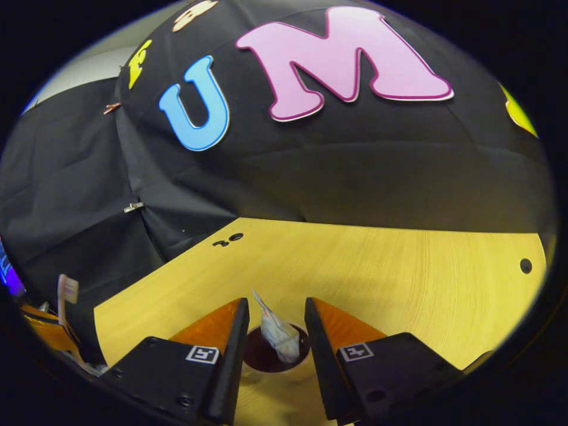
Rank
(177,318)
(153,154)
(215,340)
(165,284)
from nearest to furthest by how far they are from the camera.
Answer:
(215,340)
(177,318)
(165,284)
(153,154)

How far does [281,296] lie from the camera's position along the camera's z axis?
0.319 metres

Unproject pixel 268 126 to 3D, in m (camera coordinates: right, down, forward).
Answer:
(-0.031, -0.217, 0.382)

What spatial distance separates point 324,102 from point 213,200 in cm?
57.9

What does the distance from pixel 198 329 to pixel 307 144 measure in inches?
15.22

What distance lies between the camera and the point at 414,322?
0.173 meters

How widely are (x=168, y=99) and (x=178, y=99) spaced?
71 millimetres

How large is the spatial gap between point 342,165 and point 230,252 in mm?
405

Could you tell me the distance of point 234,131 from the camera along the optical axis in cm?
43.2

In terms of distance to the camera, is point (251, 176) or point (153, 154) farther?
point (153, 154)

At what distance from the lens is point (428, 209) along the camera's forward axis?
1.039 feet

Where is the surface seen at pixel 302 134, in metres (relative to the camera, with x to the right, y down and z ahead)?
(0.040, -0.182, 0.360)

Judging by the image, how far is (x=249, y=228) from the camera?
0.667 metres

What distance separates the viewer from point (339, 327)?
0.305ft

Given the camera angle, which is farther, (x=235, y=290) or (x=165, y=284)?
(x=165, y=284)

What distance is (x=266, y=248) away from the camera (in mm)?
502

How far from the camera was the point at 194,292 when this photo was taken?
0.381m

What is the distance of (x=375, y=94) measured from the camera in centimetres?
23.5

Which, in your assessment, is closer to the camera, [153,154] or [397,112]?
[397,112]

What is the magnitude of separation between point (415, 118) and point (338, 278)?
352 mm

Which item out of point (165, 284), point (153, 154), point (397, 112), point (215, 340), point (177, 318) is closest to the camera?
point (215, 340)

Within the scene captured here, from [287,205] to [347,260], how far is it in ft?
0.836

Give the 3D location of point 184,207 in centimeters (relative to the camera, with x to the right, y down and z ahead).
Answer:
(-45.6, -2.9, 79.5)
